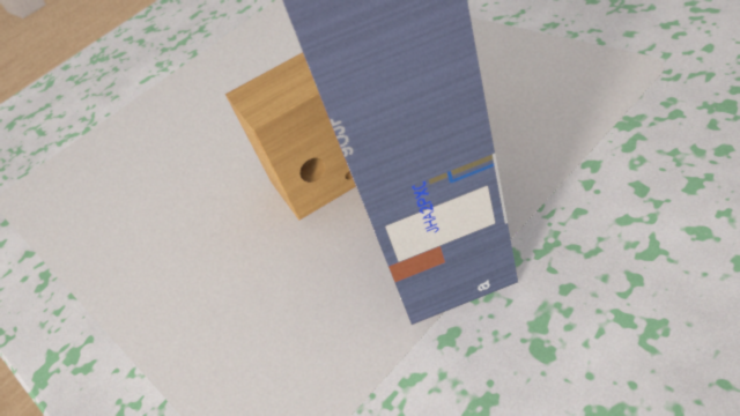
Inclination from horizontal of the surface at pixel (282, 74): 0 deg
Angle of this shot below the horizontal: 43 deg
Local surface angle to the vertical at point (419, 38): 0 deg
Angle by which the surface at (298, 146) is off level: 90 deg
